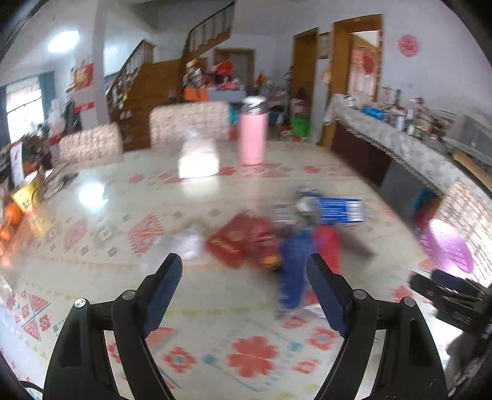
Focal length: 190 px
Quick check: the pink flask wider than 3.1 centimeters? yes
Let me know the depth of the desk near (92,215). 32.8 centimeters
How distant is the blue wrapper near (295,271) from the pink flask near (253,132)? 36.9 centimeters
What's the z-distance of the pink flask from the camera? 46.4 centimeters
Can you tell how far the red box near (237,246) is from the camera? 26.4 centimeters
What's the depth to the white tissue box near (199,160)? 43.8 centimeters
